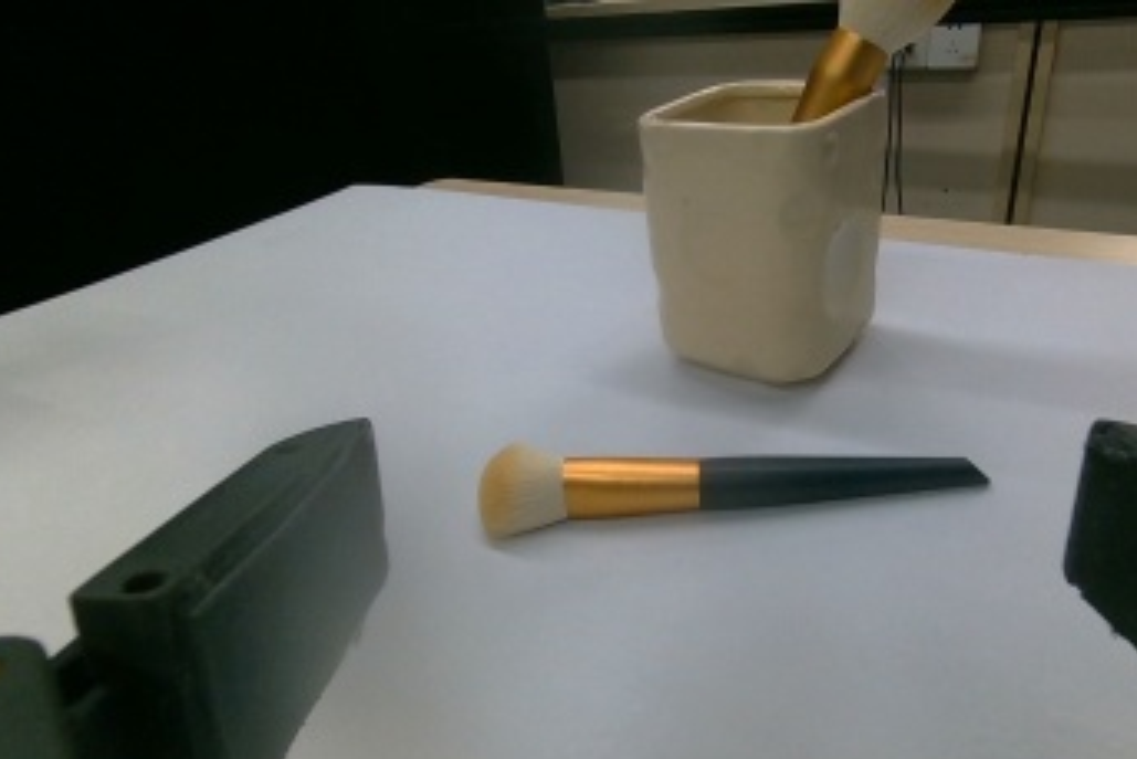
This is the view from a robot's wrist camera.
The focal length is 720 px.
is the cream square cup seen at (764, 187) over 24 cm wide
no
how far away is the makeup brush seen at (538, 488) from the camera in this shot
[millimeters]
Its depth is about 240 mm.
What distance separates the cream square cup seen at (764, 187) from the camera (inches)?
Roughly 10 in from the viewpoint.
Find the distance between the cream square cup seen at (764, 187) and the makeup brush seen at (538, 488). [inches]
They're about 5 in apart.
